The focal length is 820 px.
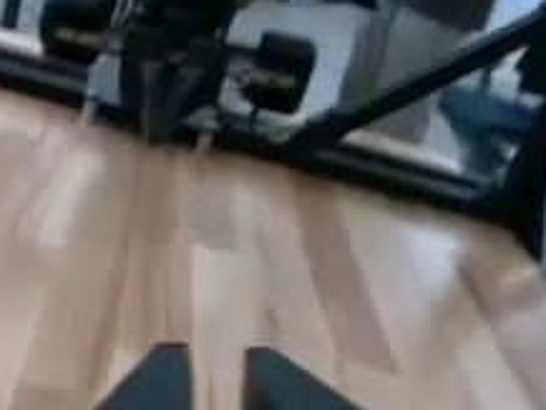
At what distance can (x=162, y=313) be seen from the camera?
44.9 centimetres

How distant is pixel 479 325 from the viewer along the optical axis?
0.567 m

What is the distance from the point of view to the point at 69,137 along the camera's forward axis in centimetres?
61.2

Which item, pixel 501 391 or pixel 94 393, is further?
pixel 501 391

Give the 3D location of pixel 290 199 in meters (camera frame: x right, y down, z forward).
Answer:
(0.011, -0.003, 0.648)

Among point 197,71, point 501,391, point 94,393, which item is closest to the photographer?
point 94,393

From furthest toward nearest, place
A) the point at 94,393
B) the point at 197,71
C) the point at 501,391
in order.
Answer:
the point at 197,71
the point at 501,391
the point at 94,393

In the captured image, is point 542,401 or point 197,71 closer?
point 542,401

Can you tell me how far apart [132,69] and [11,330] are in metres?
0.238

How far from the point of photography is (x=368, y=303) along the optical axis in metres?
0.543

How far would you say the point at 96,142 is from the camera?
0.620 m

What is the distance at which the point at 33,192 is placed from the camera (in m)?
0.518

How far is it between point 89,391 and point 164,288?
0.113 m

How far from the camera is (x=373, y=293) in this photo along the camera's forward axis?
1.824 feet

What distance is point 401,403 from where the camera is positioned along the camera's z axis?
0.453 meters

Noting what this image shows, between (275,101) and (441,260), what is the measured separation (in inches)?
7.00

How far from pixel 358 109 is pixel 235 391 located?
16.33 inches

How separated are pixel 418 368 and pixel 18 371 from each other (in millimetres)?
241

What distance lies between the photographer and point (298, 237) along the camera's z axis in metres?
0.593

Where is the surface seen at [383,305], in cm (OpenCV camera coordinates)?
(7.0, 6.6, 54.7)

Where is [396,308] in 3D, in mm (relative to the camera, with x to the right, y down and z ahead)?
(78, 68, 549)

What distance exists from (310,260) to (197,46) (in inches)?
6.49
